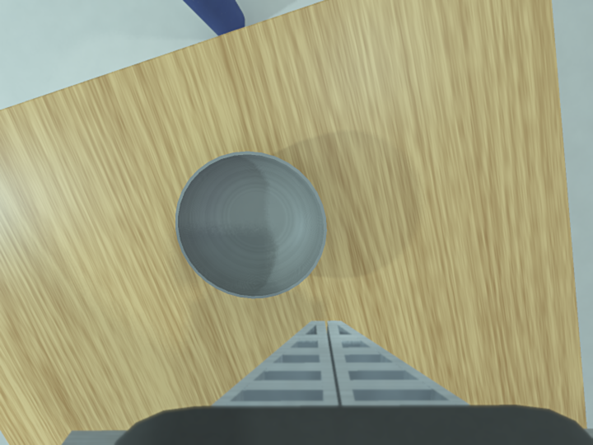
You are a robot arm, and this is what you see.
wrist-cam fingertip alignment to pixel x=545, y=44 ... 24 centimetres right; 15 centimetres up.
the bowl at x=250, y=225 lateral position vs fingertips ... 7 centimetres left.
pixel x=332, y=198 or pixel x=82, y=167 nearest fingertips ... Pixel x=332, y=198.
